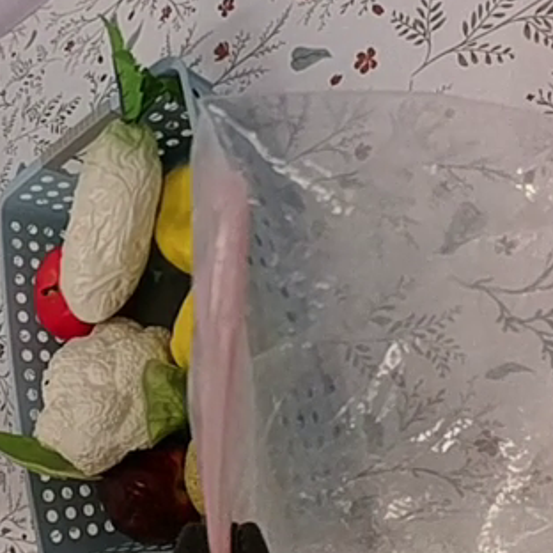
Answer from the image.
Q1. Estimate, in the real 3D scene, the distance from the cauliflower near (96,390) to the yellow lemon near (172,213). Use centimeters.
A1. 11 centimeters

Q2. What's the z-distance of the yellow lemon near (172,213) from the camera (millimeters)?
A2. 364 millimeters

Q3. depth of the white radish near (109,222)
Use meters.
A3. 0.34 meters

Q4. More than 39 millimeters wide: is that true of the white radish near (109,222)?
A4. yes

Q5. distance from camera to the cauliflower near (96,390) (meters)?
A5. 0.34 meters

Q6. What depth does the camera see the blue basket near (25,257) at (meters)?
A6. 0.46 meters

